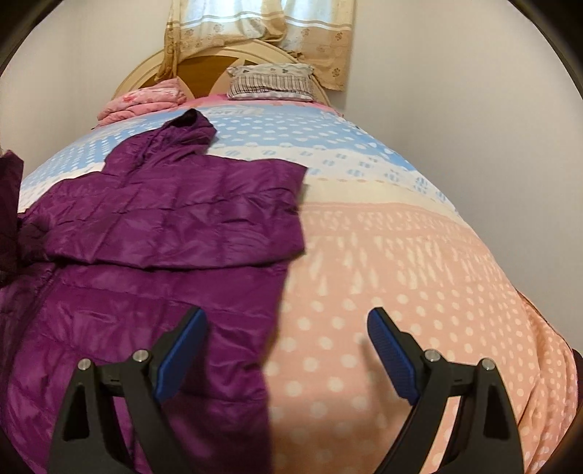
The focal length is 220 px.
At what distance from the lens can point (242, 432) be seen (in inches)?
3.33

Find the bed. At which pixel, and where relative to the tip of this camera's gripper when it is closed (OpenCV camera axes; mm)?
(401, 277), offset (100, -13, 49)

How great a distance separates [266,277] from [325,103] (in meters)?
1.62

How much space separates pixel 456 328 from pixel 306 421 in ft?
0.45

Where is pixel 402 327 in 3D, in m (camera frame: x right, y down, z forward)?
(0.083, 0.055, 0.138)

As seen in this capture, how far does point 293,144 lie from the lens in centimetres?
44.5

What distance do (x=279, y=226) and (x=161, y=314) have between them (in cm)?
12.0

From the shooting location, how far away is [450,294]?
0.541ft

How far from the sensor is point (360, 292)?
16.5 centimetres

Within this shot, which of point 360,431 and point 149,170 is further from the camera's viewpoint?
point 149,170

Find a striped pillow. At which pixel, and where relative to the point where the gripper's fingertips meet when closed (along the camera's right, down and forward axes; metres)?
(272, 82), offset (-0.092, -1.073, 0.974)

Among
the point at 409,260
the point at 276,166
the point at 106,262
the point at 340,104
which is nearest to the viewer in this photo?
the point at 106,262

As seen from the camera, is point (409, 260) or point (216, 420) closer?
point (216, 420)

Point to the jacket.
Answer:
(175, 219)

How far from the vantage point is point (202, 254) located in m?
0.17

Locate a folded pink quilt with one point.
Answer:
(146,102)

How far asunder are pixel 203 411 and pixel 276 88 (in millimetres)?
1478

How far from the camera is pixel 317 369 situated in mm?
116

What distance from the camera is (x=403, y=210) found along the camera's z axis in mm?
272

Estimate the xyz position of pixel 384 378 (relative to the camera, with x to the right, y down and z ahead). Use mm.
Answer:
(60, 79, 112)

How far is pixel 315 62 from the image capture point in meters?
1.18
